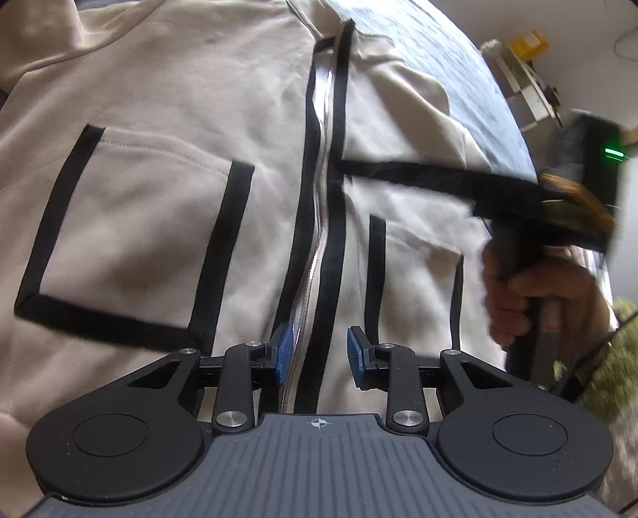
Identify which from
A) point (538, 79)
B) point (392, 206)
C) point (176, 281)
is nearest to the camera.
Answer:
point (176, 281)

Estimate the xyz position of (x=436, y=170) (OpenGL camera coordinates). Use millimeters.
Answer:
(65, 52, -153)

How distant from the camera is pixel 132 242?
14.0 cm

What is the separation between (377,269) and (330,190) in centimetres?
7.2

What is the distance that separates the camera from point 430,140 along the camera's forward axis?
0.325 meters

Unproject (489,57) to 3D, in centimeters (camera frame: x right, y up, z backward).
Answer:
(93.1, 113.1, -115.0)

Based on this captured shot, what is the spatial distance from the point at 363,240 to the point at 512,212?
0.117 meters

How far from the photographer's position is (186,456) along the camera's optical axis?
47 mm

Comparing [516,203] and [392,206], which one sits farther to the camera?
[392,206]

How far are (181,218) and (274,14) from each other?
0.253 meters

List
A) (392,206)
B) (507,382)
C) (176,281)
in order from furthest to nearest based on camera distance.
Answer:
(392,206), (176,281), (507,382)

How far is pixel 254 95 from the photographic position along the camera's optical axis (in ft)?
0.689

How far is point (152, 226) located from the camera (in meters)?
0.148

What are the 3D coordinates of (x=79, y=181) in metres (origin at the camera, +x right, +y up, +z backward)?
(-0.139, 0.048, -0.127)

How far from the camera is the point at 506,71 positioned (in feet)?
4.675

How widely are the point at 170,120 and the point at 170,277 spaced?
0.108 meters

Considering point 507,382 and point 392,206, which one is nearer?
point 507,382

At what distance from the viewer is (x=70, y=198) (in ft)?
0.401

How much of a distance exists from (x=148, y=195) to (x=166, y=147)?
3.6cm

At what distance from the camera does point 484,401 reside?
0.063 meters

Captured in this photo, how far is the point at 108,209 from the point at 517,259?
25.7 cm

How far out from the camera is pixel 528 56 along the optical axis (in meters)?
1.304
